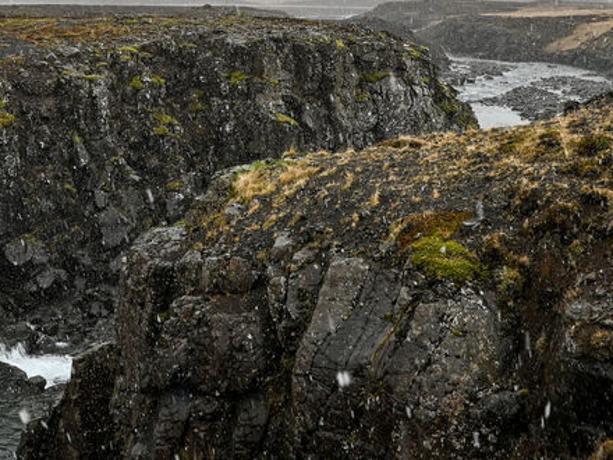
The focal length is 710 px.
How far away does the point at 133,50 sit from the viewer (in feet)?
170

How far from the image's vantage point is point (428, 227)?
57.2 ft

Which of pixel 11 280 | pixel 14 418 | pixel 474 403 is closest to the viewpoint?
pixel 474 403

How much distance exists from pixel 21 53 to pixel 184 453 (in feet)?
134

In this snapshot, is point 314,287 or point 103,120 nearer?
point 314,287

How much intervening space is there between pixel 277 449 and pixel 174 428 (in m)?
2.91

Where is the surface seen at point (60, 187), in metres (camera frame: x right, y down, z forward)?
(-15.23, -2.64, 44.50)

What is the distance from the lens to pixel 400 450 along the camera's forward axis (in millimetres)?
14098

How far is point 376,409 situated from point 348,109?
44.6 m

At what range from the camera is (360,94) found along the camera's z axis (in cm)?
5802

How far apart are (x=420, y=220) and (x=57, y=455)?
1453 centimetres

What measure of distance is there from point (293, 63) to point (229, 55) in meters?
5.23

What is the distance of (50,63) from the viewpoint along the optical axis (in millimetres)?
48357

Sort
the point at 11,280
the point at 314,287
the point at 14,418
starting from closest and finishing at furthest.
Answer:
the point at 314,287 < the point at 14,418 < the point at 11,280

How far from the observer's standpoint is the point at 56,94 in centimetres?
4637

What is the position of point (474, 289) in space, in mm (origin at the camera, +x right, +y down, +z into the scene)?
(3632, 1277, 15297)

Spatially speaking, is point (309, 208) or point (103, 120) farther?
point (103, 120)

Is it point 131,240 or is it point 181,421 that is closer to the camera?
point 181,421

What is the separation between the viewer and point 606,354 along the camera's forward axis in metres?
12.8

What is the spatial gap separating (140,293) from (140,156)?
30.1 meters

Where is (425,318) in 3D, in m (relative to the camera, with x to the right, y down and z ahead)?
(2.51, 1.86, 14.93)

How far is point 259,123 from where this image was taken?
53.0m

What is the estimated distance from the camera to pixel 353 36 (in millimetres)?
61773
